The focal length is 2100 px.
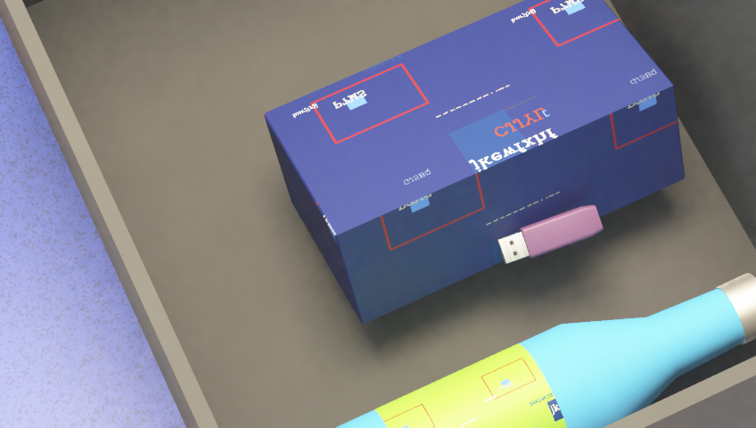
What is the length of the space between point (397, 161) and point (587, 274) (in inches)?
5.05

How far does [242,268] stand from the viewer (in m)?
1.050

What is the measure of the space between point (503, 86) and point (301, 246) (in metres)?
0.136

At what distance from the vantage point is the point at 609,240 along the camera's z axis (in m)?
1.051

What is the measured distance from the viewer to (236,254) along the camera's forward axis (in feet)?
3.454

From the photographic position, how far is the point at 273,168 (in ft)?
3.512

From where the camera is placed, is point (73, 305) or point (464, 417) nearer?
point (464, 417)

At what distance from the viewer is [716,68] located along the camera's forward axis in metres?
0.988

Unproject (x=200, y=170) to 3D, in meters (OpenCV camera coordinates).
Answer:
(-0.091, -0.022, 1.071)

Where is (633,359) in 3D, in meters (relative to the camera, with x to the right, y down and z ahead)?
(0.118, 0.068, 0.972)

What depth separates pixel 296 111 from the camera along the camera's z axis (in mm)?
1014

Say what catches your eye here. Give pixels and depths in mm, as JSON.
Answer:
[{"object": "USB stick", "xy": [551, 234], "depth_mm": 994}]

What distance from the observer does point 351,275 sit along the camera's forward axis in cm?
97.4

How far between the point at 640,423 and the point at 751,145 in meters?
0.239

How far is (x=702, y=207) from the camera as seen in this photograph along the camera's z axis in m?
1.057

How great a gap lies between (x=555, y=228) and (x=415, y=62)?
0.108 m

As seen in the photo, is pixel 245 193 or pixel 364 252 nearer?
pixel 364 252
